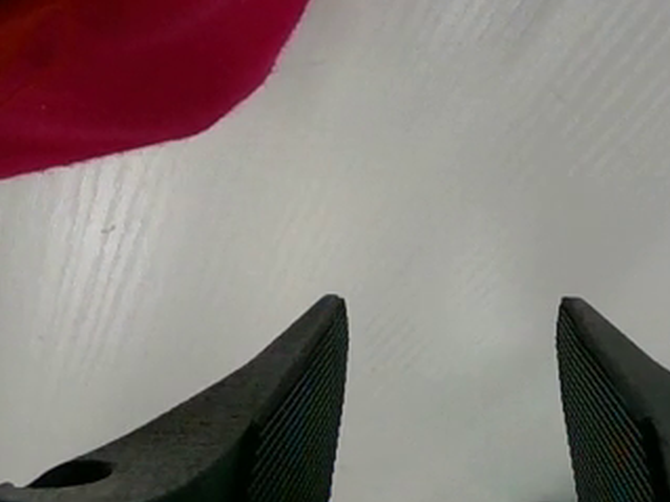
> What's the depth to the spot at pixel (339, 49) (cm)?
~16.5 cm
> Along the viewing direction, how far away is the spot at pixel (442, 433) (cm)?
~31.1 cm
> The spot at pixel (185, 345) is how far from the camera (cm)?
~24.6 cm
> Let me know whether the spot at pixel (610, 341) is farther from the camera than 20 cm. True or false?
False
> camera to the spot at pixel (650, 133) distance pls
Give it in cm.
~19.0 cm
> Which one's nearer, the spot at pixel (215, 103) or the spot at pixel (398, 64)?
The spot at pixel (215, 103)
